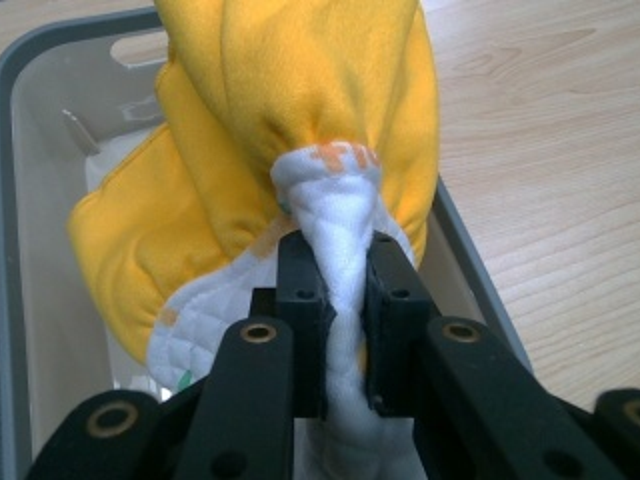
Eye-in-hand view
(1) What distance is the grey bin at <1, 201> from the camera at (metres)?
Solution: 0.181 m.
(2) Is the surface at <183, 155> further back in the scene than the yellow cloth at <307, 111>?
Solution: Yep.
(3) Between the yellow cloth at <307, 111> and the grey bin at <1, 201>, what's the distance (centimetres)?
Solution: 16.9 cm.
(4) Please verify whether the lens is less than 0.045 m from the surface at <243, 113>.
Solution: Nope.
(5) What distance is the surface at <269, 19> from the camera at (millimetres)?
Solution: 87 mm.
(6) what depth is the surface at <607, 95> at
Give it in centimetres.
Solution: 34.4 cm.
